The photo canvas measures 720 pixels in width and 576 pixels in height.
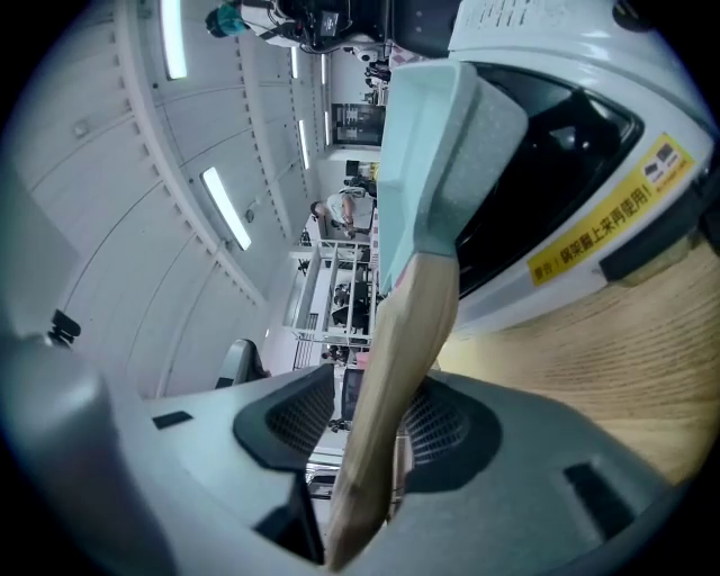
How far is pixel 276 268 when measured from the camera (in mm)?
3849

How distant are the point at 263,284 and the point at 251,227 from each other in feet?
4.021

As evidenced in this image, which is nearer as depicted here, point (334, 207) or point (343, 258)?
point (334, 207)

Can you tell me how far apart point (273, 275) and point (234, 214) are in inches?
85.45

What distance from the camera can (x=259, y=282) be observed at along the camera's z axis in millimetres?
3194

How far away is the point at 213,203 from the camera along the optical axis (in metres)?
1.443

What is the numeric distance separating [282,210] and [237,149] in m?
1.773

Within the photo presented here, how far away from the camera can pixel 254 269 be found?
9.795ft

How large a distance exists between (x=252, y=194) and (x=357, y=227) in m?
2.081

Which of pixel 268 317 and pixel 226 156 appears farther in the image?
pixel 268 317

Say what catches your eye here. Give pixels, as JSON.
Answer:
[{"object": "wooden handle", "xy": [405, 339]}]

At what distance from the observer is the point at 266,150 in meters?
2.455

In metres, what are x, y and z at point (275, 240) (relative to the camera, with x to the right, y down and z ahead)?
(-2.032, -1.031, 3.676)

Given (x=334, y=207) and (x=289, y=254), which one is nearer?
(x=334, y=207)

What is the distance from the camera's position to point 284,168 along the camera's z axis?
10.999 feet

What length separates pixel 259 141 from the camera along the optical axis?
2226 mm

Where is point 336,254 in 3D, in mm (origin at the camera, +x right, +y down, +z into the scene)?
(-537, -636, 3629)

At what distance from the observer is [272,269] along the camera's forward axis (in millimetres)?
3712
